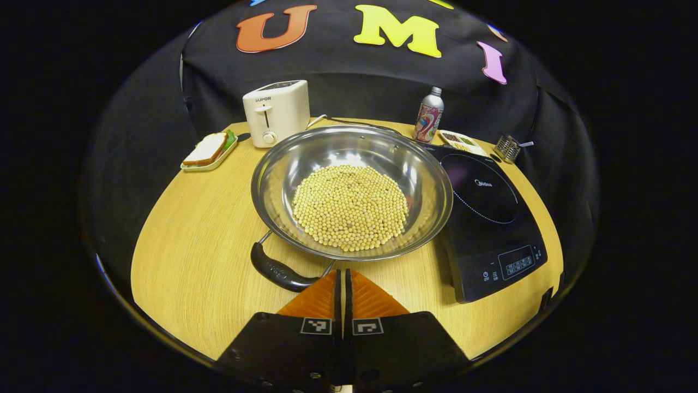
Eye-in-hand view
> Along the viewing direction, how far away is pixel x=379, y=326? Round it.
about 6 cm
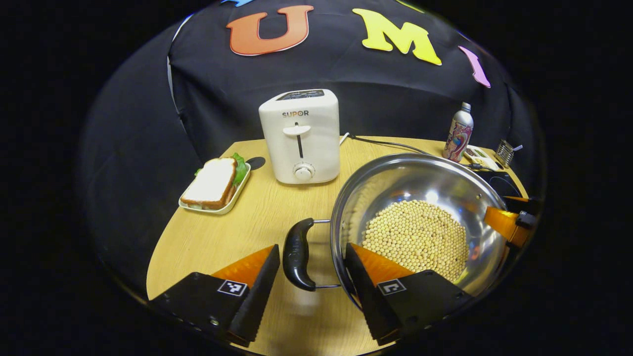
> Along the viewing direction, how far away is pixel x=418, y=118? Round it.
about 46 cm
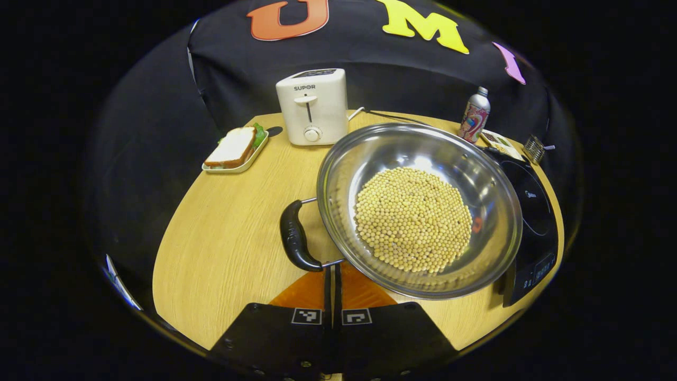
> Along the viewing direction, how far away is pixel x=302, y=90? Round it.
about 21 cm
